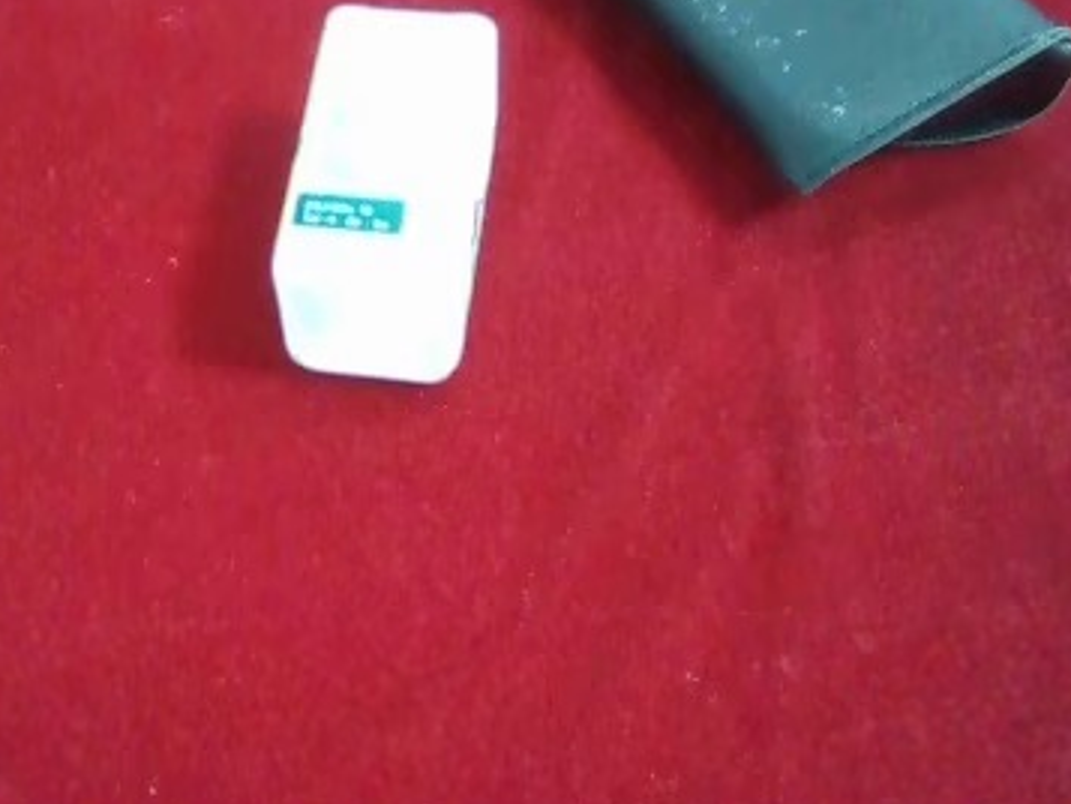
Question: how long the carton is?
Answer: 87 mm

Question: Planning a pinch grasp on the carton: how wide is it?
Answer: 44 mm

